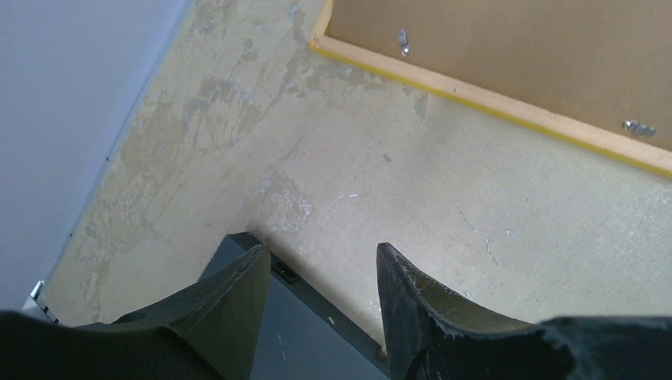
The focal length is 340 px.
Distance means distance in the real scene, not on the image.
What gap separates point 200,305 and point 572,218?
0.327 meters

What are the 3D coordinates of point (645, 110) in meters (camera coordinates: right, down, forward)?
(0.253, -0.069, 0.279)

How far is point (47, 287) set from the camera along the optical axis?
0.521 meters

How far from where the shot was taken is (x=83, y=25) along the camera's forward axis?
38.5 cm

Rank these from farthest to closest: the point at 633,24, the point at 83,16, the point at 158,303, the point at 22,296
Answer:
the point at 22,296
the point at 83,16
the point at 633,24
the point at 158,303

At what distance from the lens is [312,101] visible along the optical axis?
0.383 meters

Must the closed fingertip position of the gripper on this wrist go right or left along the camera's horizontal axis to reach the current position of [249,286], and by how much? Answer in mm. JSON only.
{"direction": "left", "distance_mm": 22}

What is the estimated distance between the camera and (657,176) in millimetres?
283

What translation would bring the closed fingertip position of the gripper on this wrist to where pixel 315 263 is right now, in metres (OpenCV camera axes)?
(-0.020, 0.053, 0.232)

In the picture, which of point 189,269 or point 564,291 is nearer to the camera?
point 564,291

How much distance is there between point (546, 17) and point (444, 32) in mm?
83

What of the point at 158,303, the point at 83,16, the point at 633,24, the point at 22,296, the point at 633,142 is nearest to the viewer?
the point at 158,303

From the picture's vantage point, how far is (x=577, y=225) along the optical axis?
0.300 metres

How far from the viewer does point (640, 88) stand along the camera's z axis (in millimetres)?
274

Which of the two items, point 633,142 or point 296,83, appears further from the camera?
point 296,83

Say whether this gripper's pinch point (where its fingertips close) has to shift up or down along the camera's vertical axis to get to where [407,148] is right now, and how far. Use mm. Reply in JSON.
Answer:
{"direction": "up", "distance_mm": 71}

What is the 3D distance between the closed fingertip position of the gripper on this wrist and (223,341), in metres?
0.067

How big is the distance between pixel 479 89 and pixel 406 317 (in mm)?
295

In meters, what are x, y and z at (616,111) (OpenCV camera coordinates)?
(0.234, -0.070, 0.285)

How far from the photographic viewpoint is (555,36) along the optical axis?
0.282 meters

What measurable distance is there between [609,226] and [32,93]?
61.2 cm

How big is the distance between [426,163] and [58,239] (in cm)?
55.6

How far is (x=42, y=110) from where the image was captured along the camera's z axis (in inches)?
15.89

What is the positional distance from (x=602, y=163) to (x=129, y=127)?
55.6 cm

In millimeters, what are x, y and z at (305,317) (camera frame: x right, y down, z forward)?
(-35, 122, 335)

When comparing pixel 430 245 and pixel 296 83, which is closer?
pixel 430 245

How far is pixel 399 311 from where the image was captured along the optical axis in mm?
95
